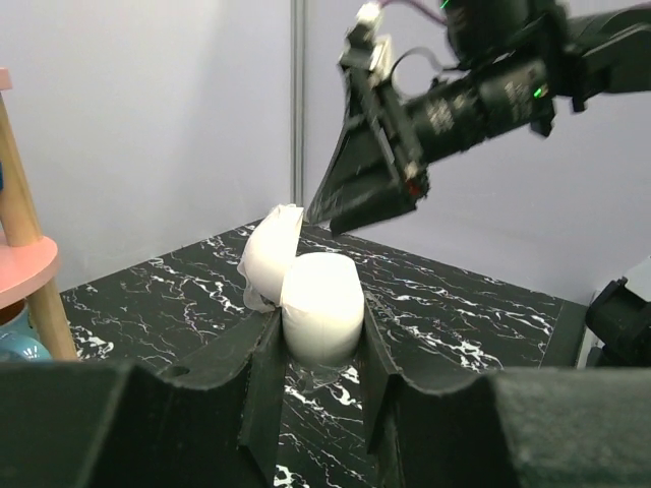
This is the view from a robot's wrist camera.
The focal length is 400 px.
- depth of the charging case near (320, 298): 0.115 meters
- sensor-to-spot at pixel (551, 336) distance: 0.615 meters
- farther target (the spot at pixel (405, 279), the spot at pixel (46, 249)): The spot at pixel (405, 279)
- the spot at pixel (354, 191) camera depth: 0.304 meters
- range to the spot at pixel (589, 35): 0.280 meters
- the spot at pixel (580, 43) depth from viewpoint: 0.280 meters
